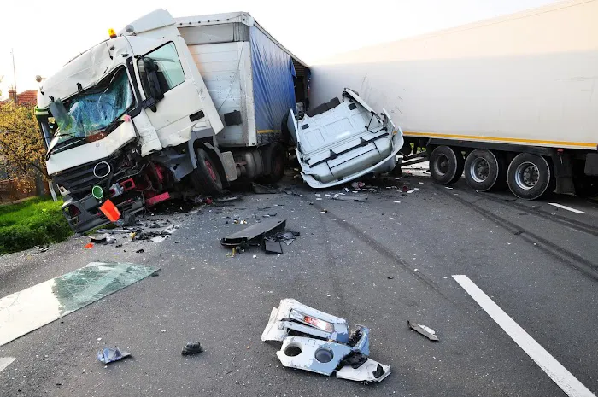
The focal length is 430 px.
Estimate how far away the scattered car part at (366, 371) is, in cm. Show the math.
Edges: (336, 371), (391, 371)
Real span ~ 35.4 cm
Span in the image = 391 - 336 = 55 px
Depth = focal length * real span / span in the image = 430 * 35.4 / 55 = 276.8 cm
